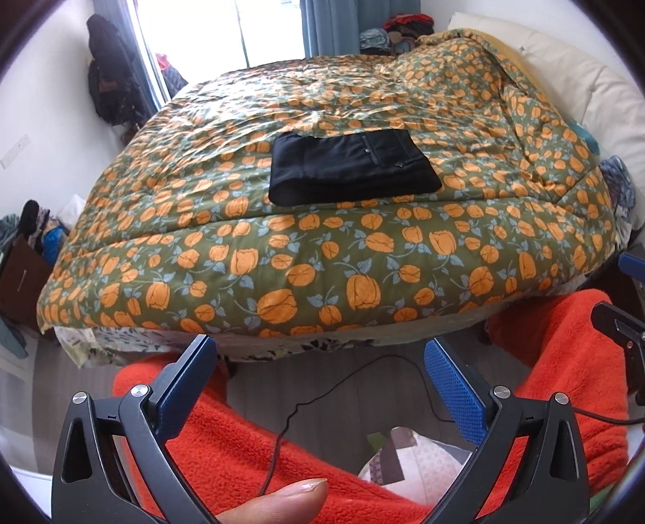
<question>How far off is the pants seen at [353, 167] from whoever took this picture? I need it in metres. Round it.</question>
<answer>0.42</answer>
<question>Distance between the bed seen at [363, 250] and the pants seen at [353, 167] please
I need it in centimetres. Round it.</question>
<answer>17</answer>
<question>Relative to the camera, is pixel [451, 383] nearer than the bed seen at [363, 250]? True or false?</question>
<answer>True</answer>
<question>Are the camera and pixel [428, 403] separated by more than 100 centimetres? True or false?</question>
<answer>False</answer>
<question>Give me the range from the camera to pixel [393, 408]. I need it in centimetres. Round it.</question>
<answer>62</answer>
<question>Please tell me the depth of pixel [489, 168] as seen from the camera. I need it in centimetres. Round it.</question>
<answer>46</answer>
